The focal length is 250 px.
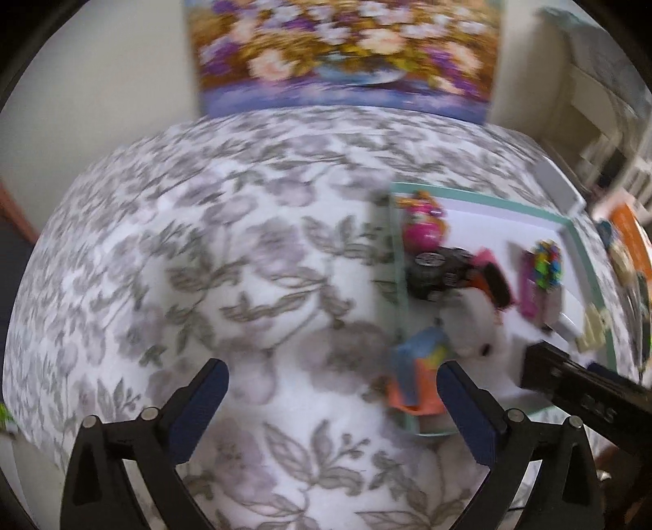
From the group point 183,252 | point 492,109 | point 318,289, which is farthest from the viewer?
point 492,109

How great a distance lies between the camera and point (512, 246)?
0.775ft

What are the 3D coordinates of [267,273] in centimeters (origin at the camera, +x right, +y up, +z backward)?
(-5.8, 1.2, -22.5)

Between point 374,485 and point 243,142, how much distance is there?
0.458 m

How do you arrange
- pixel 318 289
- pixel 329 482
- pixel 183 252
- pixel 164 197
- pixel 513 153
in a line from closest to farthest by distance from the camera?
pixel 329 482
pixel 318 289
pixel 183 252
pixel 164 197
pixel 513 153

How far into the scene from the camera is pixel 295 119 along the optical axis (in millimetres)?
360

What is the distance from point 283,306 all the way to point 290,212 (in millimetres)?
107

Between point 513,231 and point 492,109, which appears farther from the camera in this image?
point 492,109

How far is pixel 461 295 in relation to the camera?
0.169 m

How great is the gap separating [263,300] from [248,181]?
168 millimetres

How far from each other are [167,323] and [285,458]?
161 millimetres

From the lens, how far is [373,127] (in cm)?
34.2

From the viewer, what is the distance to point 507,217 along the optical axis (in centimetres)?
25.2

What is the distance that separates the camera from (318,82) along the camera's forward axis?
0.349 m

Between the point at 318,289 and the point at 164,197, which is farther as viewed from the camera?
the point at 164,197

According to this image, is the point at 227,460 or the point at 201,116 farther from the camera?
the point at 201,116

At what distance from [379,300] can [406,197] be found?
12.0cm

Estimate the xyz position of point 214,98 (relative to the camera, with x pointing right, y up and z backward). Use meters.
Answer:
(-0.231, 0.376, -0.356)

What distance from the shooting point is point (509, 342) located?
0.187m

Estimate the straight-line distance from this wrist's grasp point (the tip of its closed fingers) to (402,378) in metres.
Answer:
0.045

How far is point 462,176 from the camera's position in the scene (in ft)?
0.953

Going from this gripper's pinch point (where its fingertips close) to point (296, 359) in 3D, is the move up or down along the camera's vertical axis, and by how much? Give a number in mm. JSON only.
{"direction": "down", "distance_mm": 22}

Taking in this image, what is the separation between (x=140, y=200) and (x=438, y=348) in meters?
0.426

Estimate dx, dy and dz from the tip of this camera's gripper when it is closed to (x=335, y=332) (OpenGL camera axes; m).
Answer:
(0.005, -0.002, -0.070)

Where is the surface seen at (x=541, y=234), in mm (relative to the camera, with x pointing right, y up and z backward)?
(288, 72, -246)

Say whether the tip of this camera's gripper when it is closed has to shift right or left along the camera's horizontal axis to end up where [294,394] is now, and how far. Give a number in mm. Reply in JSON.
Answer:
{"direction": "left", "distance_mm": 27}

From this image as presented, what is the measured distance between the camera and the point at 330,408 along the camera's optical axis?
17.3cm
